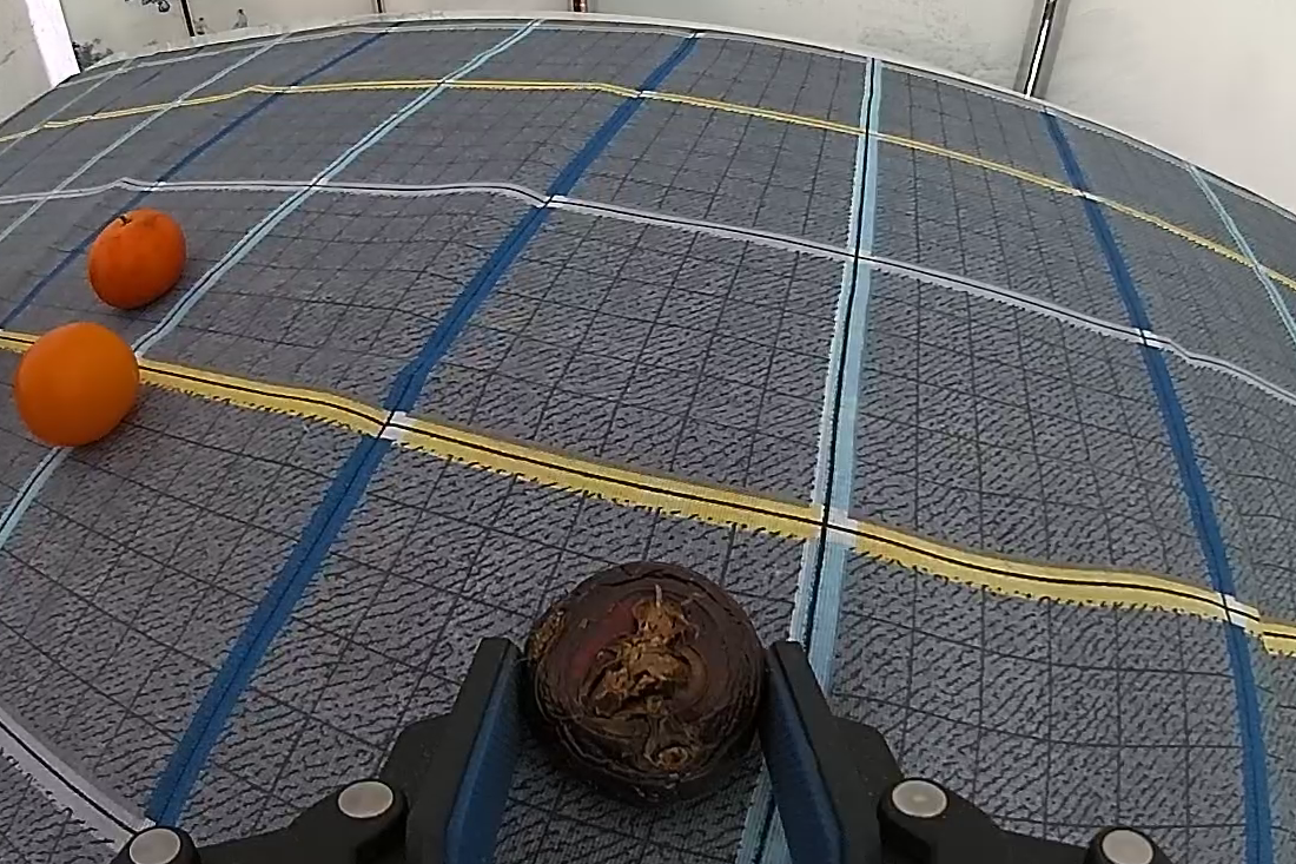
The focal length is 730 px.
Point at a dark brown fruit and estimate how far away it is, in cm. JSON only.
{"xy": [647, 683], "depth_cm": 9.9}
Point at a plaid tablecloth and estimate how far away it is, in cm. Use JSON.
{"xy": [998, 338], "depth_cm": 18.9}
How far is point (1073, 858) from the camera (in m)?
0.065
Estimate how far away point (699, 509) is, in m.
0.151
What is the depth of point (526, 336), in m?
0.186
